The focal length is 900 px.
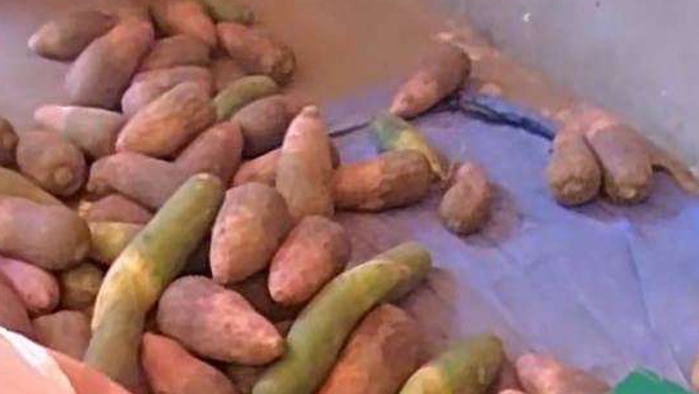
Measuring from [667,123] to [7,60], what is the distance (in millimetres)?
955

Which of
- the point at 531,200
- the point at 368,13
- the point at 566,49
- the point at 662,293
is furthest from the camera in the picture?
the point at 368,13

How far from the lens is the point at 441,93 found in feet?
4.42

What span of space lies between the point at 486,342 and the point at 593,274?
21.1cm

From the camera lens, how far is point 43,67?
1.31 meters

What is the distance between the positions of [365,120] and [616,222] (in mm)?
390

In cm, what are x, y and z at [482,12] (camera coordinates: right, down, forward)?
(22.0, -30.6, 148.8)

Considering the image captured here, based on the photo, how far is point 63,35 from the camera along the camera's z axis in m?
1.31

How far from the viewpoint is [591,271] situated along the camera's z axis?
1.12 m

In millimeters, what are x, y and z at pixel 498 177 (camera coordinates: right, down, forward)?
(214, -28, 1294)

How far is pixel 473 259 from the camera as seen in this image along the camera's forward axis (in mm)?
1130

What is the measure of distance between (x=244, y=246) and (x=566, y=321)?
1.304ft

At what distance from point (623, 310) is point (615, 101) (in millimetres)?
376

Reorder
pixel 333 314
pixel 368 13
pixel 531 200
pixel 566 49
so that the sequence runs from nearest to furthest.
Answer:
pixel 333 314 < pixel 531 200 < pixel 566 49 < pixel 368 13

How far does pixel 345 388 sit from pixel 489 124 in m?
0.58

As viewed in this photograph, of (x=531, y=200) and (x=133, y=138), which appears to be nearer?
(x=133, y=138)

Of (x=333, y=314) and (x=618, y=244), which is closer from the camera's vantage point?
(x=333, y=314)

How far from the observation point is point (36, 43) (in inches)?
51.59

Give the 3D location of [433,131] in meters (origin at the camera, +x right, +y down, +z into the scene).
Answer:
(0.124, -0.097, 1.325)

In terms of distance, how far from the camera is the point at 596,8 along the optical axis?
1.31 m

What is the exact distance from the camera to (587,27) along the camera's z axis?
1344 mm

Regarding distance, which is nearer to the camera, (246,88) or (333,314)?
(333,314)

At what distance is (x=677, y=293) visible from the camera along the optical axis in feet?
3.48
